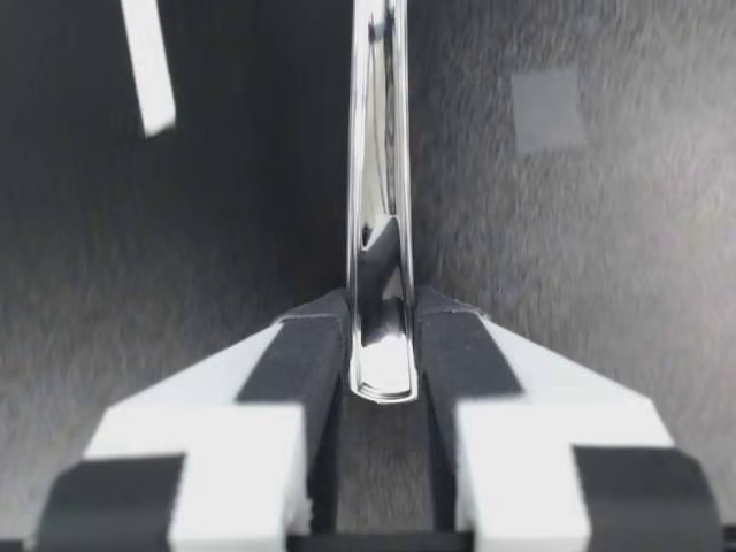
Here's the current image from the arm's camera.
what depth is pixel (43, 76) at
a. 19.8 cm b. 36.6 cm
a. 19.8 cm
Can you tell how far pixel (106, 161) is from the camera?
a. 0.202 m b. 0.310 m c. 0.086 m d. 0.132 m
a. 0.202 m
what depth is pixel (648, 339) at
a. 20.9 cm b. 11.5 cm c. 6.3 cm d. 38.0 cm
a. 20.9 cm
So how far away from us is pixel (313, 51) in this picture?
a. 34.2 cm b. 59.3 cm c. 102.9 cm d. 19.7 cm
d. 19.7 cm
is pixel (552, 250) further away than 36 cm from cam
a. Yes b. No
b. No
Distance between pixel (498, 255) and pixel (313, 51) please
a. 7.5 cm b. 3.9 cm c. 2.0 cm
a. 7.5 cm
